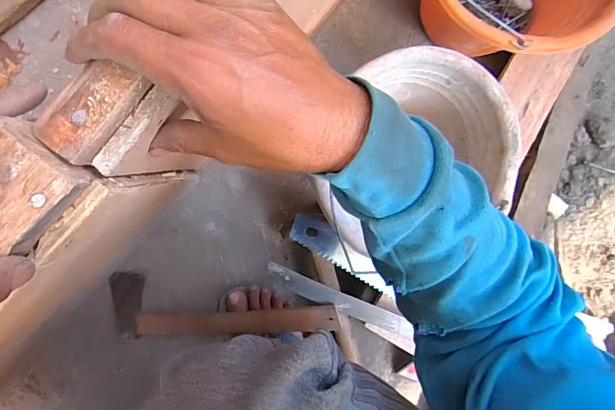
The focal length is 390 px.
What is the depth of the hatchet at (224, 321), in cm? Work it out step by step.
Endpoints: (113, 312), (335, 308)
True size ~ 32.7 cm
Apparent size = sqrt((335 - 113)**2 + (312 - 308)**2) = 222 px
Distance from the camera = focal length * true size / apparent size = 390 * 32.7 / 222 = 57.4 cm
